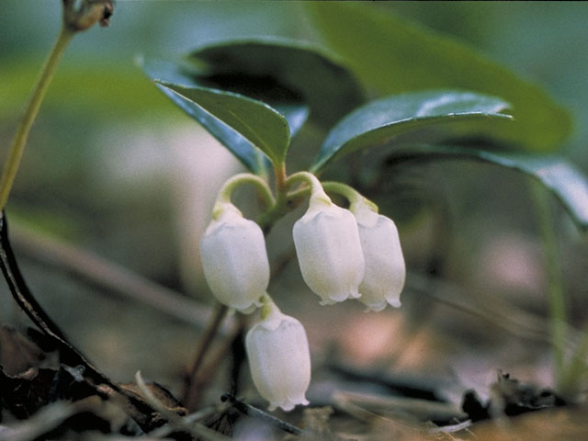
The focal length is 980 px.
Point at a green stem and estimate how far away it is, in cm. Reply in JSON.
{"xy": [551, 277], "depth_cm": 10.7}
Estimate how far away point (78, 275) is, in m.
0.128
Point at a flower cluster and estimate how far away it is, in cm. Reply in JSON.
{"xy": [323, 269], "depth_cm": 7.2}
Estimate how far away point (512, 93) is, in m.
0.101
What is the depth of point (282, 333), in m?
0.075
